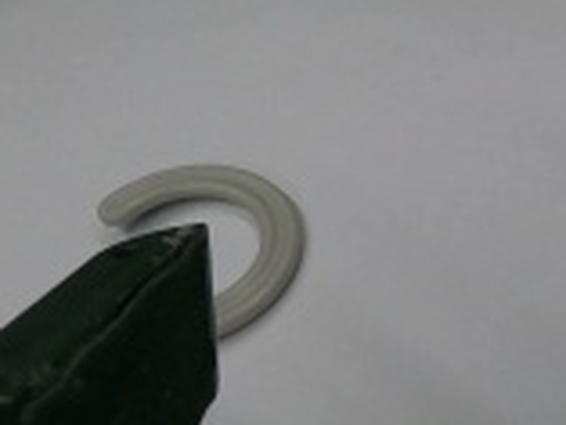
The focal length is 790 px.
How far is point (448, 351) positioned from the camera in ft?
0.643

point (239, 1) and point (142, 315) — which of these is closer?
point (142, 315)

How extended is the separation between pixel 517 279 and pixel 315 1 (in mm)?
160

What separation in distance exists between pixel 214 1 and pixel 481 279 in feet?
0.594

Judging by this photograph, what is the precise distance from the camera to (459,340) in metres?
0.197

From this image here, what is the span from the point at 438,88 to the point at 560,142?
50mm

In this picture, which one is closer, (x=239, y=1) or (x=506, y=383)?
(x=506, y=383)

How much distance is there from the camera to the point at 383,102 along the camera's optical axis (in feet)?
0.872

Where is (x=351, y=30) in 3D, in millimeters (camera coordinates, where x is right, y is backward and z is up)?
(27, -299, 69)

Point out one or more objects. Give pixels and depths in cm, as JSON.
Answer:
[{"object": "hook", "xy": [279, 232], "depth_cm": 23.4}]

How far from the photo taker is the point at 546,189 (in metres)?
0.223

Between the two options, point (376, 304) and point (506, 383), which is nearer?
point (506, 383)

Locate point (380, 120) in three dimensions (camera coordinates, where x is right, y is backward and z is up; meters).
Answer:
(0.033, -0.261, 0.031)

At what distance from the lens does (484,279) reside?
0.207 metres

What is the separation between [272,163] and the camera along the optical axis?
259 millimetres

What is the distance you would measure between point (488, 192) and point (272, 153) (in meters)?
0.074

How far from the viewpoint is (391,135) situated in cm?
25.5

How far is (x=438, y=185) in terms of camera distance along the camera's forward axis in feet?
0.769
